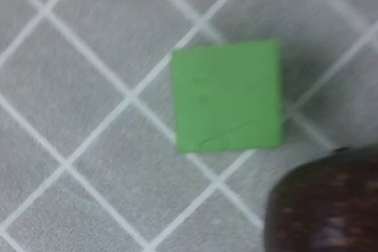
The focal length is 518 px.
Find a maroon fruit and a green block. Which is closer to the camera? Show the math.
Maroon fruit: pixel (372, 233), depth ~ 14.1 cm
Green block: pixel (227, 96), depth ~ 16.7 cm
Depths: 14.1 < 16.7
Closer to the camera: maroon fruit
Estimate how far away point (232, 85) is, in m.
0.167
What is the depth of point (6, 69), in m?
0.211
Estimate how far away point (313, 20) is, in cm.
19.4
